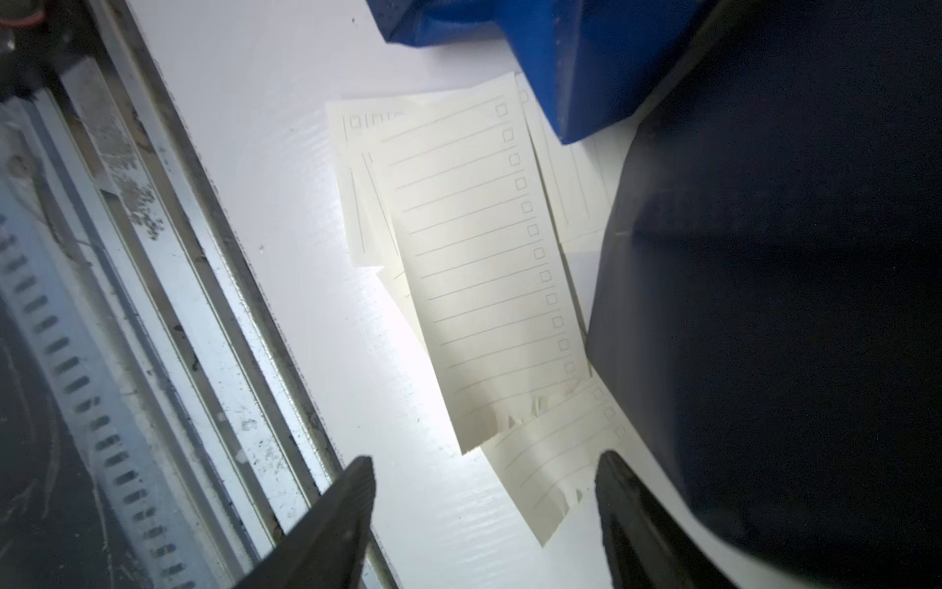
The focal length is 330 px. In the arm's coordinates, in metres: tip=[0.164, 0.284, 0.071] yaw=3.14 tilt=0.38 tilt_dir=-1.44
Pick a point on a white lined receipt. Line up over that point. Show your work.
White lined receipt: at (453, 164)
Where the gripper would land: (487, 387)
Gap right in the image ≈ -0.017 m
Gap up in the image ≈ 0.100 m
Image right, in the arm's axes = (cos(yaw), sin(yaw)) = (cos(3.14), sin(3.14)) = (-1.000, 0.002)
Image up, in the arm's axes = (-sin(yaw), cos(yaw)) = (-0.002, -1.000)
Move = gap right × image right + gap up × image up = -0.017 × (-1.000, 0.002) + 0.100 × (-0.002, -1.000) = (0.017, -0.100) m
Goal = tip + move = (0.164, 0.284) + (0.017, -0.100) = (0.181, 0.184) m
Distance to move = √(0.017² + (-0.100)²) = 0.101 m
Lined up before the move (within 0.02 m)? 0.101 ≥ 0.02, so no
